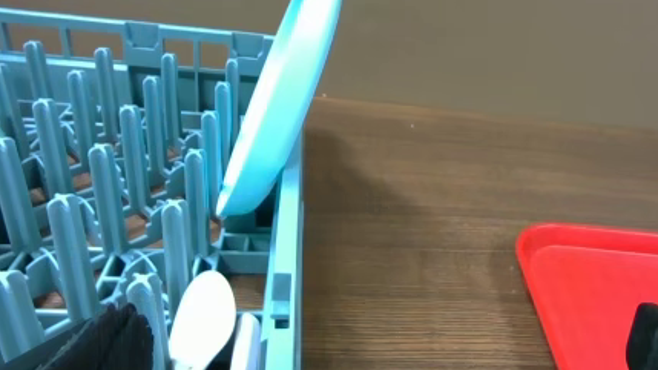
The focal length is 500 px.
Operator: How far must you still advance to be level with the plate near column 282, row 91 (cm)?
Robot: 17.6 cm
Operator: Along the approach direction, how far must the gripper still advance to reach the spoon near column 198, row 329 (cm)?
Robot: 11.0 cm
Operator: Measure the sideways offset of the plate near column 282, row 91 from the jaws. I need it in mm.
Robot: left by 55 mm
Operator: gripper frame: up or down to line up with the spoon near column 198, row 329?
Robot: down
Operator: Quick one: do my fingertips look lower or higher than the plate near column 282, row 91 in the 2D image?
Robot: lower
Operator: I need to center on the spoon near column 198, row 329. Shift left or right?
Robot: left
